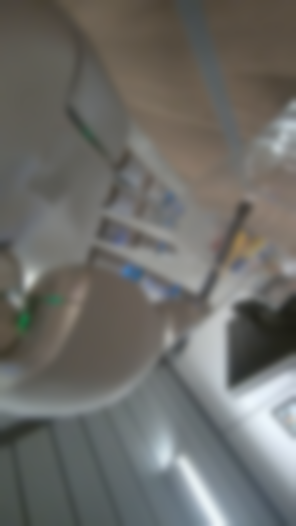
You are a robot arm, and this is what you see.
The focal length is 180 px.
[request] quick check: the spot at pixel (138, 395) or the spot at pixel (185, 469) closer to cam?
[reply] The spot at pixel (185, 469).
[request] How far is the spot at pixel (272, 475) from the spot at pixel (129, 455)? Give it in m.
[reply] Approximately 1.3 meters.
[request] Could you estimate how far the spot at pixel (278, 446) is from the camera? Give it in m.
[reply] Approximately 1.6 meters.
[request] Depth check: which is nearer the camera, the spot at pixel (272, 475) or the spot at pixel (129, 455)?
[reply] The spot at pixel (129, 455).
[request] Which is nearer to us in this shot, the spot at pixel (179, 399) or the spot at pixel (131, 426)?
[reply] The spot at pixel (131, 426).
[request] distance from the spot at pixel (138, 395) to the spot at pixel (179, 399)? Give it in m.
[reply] Approximately 0.5 meters.
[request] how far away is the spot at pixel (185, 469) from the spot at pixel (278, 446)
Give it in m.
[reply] Approximately 0.9 meters.
